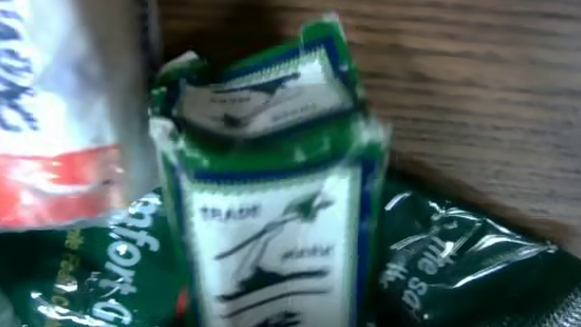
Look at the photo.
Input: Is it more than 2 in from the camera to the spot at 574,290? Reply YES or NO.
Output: YES
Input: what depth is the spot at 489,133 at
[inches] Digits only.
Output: 3.3
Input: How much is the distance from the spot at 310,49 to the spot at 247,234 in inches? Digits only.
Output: 1.4
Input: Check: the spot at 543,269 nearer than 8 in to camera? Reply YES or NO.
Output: YES
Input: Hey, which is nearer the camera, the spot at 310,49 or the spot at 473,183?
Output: spot at 310,49
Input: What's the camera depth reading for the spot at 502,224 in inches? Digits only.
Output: 3.6
